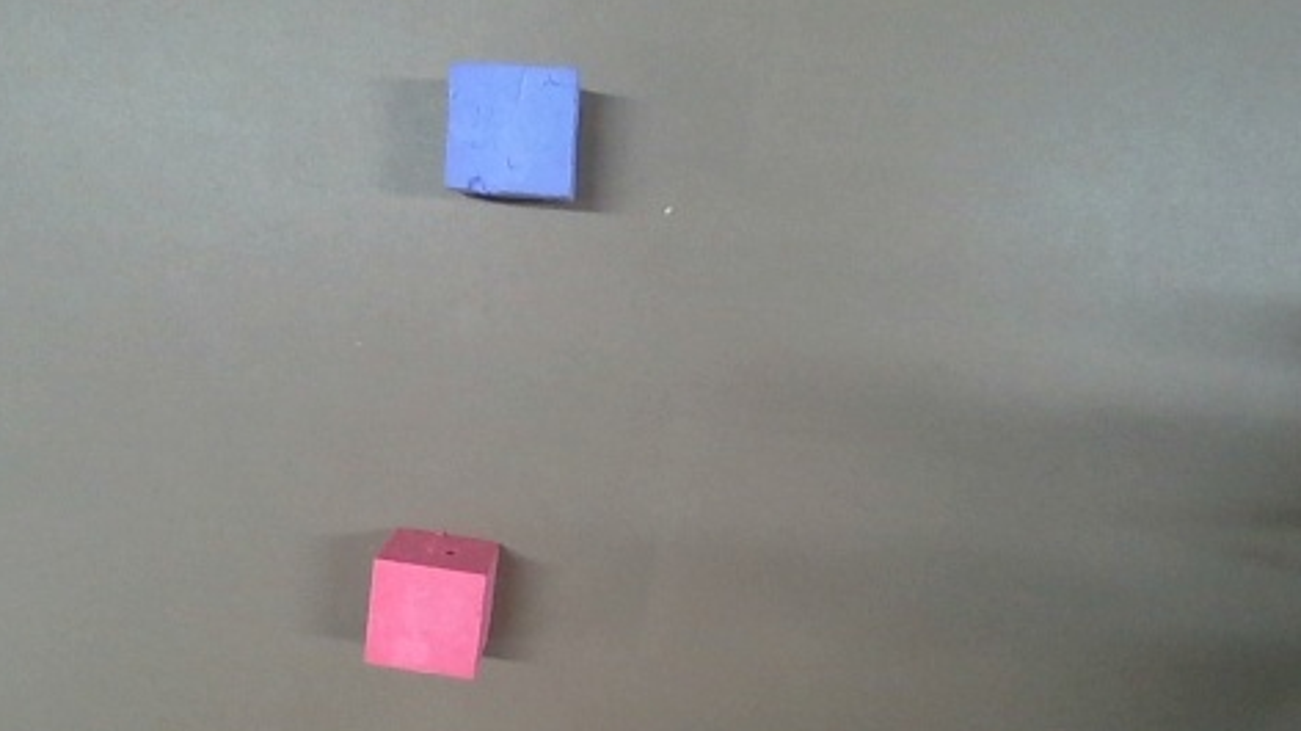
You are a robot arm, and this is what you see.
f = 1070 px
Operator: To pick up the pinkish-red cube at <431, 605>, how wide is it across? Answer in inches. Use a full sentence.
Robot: A grasp on the pinkish-red cube at <431, 605> requires a jaw opening of about 2.5 inches.
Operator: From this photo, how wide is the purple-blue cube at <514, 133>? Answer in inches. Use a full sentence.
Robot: The estimated width of the purple-blue cube at <514, 133> is 2.5 inches.
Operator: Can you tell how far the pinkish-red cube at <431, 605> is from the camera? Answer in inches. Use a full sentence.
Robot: The pinkish-red cube at <431, 605> has a depth from the camera of 22.0 inches.
